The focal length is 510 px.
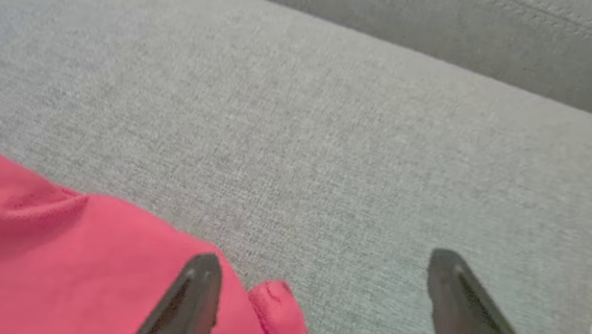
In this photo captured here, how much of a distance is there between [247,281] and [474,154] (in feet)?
0.358

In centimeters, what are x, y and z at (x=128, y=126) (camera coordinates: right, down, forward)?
(-6.1, -1.4, 19.3)

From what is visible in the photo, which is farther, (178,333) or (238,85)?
(238,85)

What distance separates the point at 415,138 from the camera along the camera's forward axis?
210mm

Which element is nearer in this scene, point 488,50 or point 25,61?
point 25,61

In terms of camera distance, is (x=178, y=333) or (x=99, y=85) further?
(x=99, y=85)

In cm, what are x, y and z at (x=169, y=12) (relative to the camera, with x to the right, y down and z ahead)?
(-5.7, -6.9, 24.3)

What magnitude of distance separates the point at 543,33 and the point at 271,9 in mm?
182

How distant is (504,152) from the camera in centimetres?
21.3

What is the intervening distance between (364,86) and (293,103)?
0.037 metres

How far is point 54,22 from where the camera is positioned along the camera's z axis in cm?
22.7

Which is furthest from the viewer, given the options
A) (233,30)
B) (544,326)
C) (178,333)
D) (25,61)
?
(233,30)

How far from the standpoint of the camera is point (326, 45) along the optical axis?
248 millimetres

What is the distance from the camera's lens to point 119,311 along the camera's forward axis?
0.147 meters

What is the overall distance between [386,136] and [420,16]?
0.557 ft

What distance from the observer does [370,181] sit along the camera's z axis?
19.1 cm

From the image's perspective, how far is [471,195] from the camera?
0.193 meters

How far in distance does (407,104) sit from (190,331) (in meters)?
0.164

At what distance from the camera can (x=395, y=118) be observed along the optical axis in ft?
0.711

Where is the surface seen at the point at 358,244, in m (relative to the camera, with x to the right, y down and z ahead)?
(0.021, 0.027, 0.174)

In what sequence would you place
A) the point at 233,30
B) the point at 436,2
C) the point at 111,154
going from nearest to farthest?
the point at 111,154
the point at 233,30
the point at 436,2

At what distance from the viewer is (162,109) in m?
0.201

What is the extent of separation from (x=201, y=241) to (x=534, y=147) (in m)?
0.148
